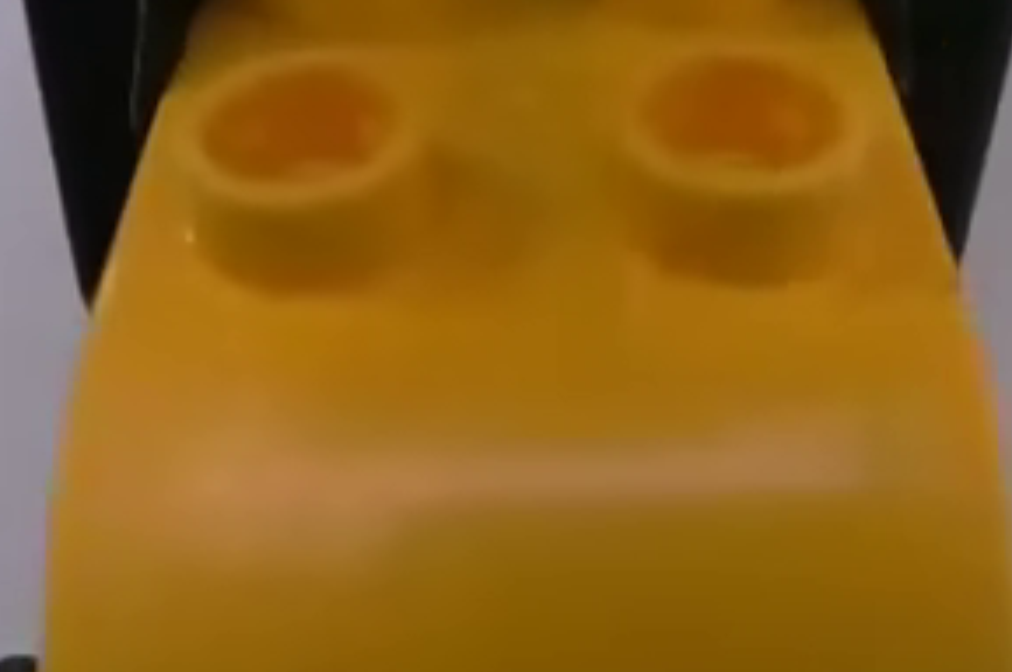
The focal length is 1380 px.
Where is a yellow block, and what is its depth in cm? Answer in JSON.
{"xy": [537, 642], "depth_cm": 4.8}
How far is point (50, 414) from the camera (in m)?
0.125
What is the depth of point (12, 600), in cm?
11.3
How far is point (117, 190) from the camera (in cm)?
6.7
